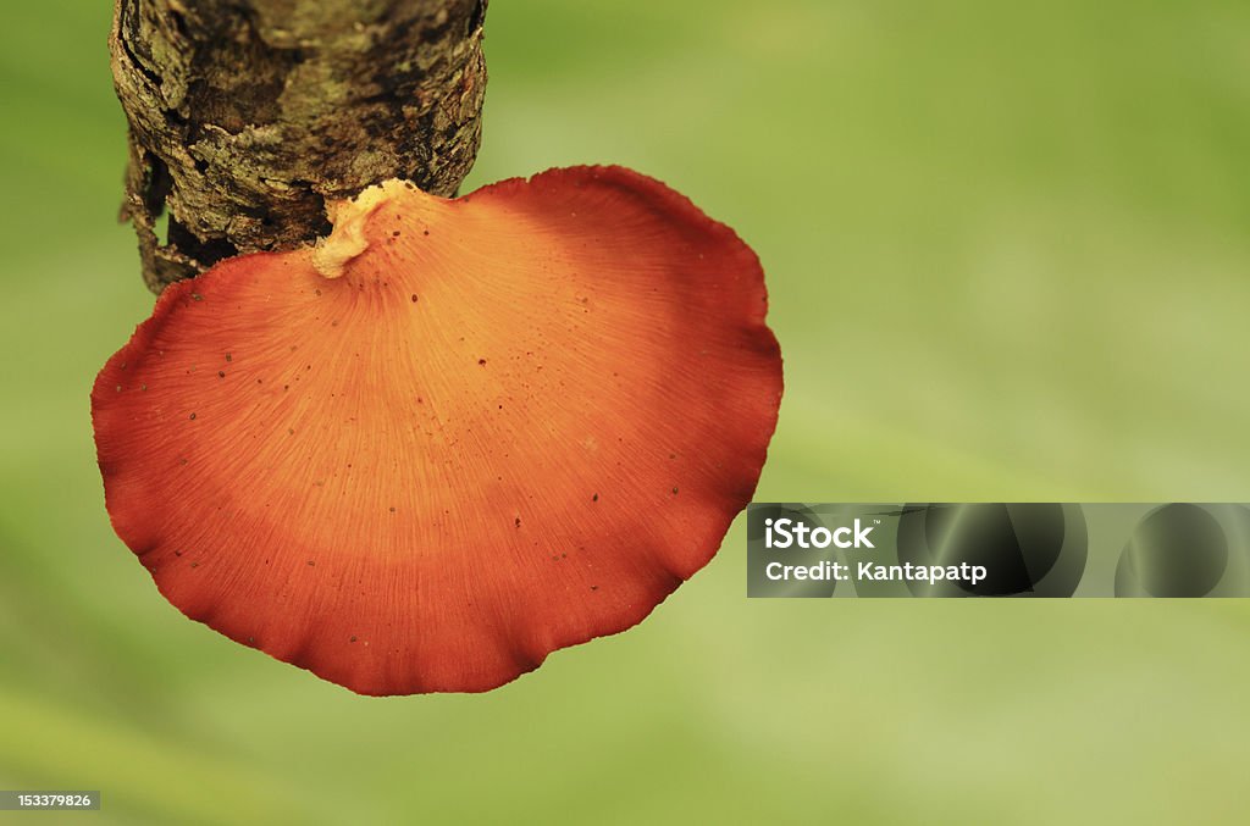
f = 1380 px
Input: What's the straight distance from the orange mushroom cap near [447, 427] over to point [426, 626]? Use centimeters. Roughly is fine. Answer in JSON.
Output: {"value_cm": 2}
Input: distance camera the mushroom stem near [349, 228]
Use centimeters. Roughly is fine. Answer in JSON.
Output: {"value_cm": 12}
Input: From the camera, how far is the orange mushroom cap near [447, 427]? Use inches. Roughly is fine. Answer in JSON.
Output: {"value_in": 5}
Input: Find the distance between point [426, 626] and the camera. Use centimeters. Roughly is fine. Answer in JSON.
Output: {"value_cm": 12}
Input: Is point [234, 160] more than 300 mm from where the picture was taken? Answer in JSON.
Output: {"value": false}
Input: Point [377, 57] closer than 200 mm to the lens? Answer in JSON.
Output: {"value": true}
